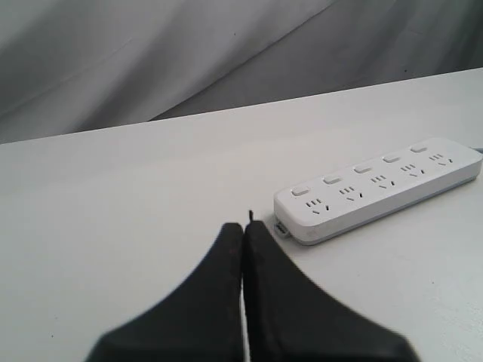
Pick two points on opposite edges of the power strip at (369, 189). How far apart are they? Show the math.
Real span ≈ 25.0 cm
Opposite edges: (275, 226), (473, 149)
Span in pixels = sqrt((473 - 275)^2 + (226 - 149)^2) = 212 px
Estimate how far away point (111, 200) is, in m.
0.470
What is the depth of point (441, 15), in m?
1.054
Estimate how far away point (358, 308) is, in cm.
30.8
